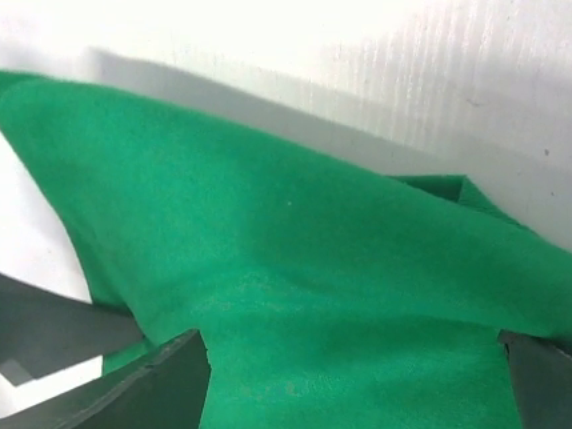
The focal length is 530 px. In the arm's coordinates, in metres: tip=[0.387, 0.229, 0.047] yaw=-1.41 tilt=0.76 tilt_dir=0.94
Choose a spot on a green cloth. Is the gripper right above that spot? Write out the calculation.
Green cloth: at (348, 292)
Spot straight below the gripper: (395, 312)
Error right in the image ≈ -0.018 m
Error up in the image ≈ 0.004 m
Image right, in the arm's axes = (cos(yaw), sin(yaw)) = (cos(-1.41), sin(-1.41)) = (0.160, -0.987)
Image up, in the arm's axes = (-sin(yaw), cos(yaw)) = (0.987, 0.160)
Move = error right × image right + error up × image up = -0.018 × (0.160, -0.987) + 0.004 × (0.987, 0.160) = (0.001, 0.018) m
New position = tip + move = (0.387, 0.229) + (0.001, 0.018) = (0.388, 0.247) m
Length of the move = √(0.001² + 0.018²) = 0.018 m
Lined up (within 0.02 m)? 0.018 < 0.02, so yes
